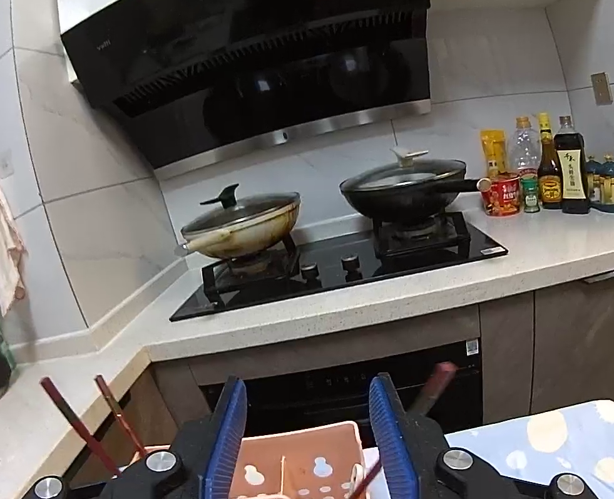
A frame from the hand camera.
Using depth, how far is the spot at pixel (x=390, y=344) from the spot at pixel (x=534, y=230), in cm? That's roughly 48.0 centimeters.
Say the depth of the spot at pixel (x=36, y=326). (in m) I'd say 0.782 meters.
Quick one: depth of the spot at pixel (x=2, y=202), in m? That's 0.686 meters.
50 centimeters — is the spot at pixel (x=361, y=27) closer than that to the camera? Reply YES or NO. NO
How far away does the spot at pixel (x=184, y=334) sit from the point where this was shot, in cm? Somewhere near 74.5 centimeters.
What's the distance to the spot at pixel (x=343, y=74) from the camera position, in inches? Roughly 39.2 inches.
